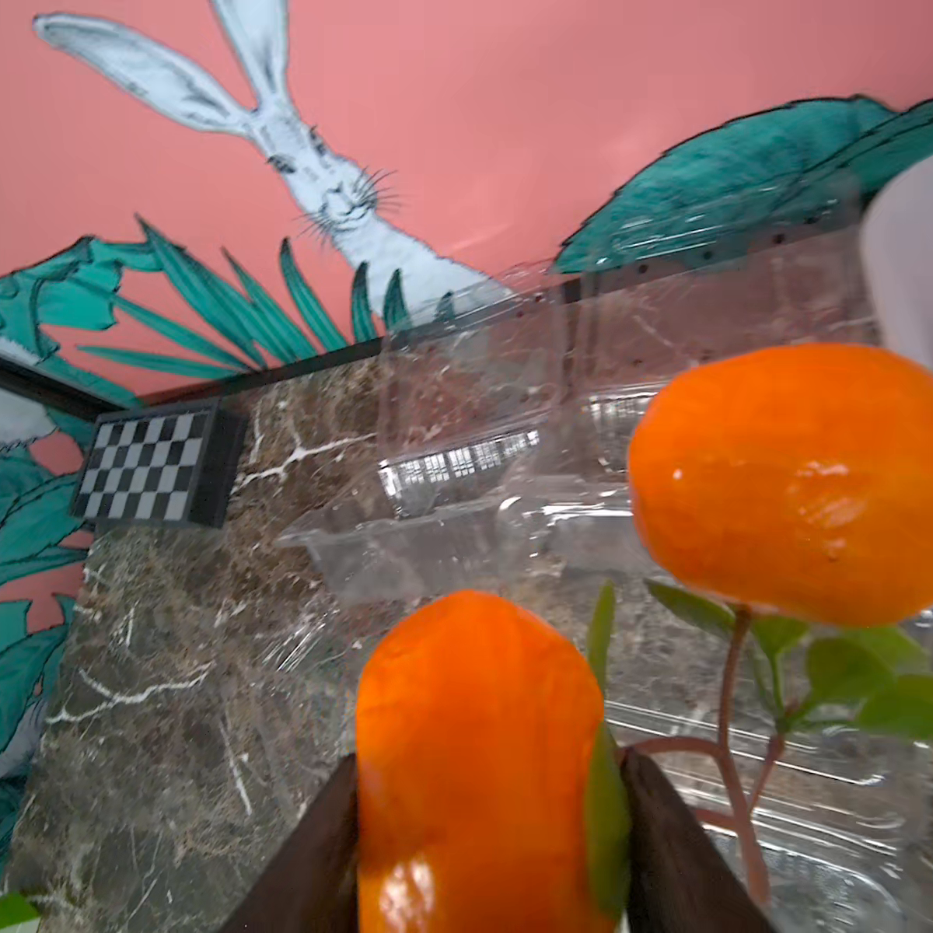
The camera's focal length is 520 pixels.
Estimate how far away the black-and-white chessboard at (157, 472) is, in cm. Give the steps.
True size ≈ 13.2 cm
Edge pixels: (155, 523), (160, 406)
Size in pixels = √((160 − 155)² + (523 − 406)²) = 117 px
Depth = focal length × true size ÷ size in pixels = 520 × 13.2 ÷ 117 = 58.7 cm
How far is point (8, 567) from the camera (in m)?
0.633
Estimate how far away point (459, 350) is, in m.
0.465
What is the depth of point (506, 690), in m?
0.082
